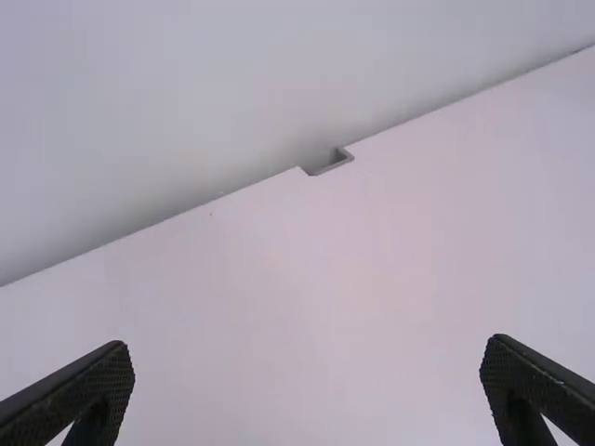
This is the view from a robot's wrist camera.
Which of these two is further from the camera: the point at (481, 325), the point at (311, 56)?
=> point at (311, 56)
From the camera's point of view, which is nearer: the point at (521, 424) or the point at (122, 68)?
=> point at (521, 424)
What's the straight distance from the point at (481, 325) over to the point at (122, 68) in centimeters? Leave out the unit.
=> 37.2
